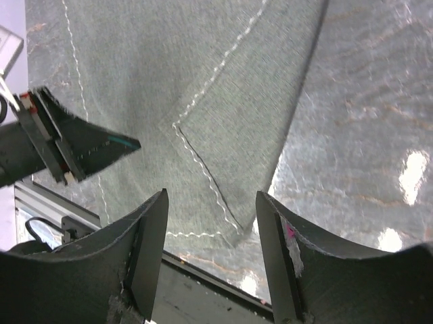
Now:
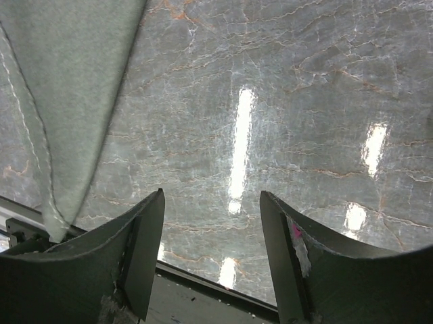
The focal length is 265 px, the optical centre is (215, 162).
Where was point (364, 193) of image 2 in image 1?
[407, 223]
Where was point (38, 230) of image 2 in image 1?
[89, 229]
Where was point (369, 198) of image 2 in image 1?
[413, 228]
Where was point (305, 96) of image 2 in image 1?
[354, 128]
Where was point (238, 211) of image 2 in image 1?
hidden
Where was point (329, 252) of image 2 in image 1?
on the gripper
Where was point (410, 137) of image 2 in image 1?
out of view
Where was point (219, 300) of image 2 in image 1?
[255, 313]
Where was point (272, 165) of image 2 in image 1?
[317, 188]
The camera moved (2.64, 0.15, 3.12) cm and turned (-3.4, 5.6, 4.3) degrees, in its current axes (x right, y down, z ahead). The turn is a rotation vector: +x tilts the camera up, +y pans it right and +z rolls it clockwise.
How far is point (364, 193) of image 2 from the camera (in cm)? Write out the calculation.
Same point in image 1: (407, 223)
Lens distortion: small
Corrected for the turn = (407, 223) rotated by (3.4, -5.6, -4.3) degrees = (371, 191)
Parallax in x = 371 - 364 = 7 px, too small to triangulate
Depth ~ 23.2 cm
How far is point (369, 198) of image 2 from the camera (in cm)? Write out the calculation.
Same point in image 1: (413, 228)
Lens distortion: small
Corrected for the turn = (413, 228) rotated by (3.4, -5.6, -4.3) degrees = (377, 195)
Parallax in x = 377 - 369 = 8 px, too small to triangulate
Depth ~ 23.1 cm
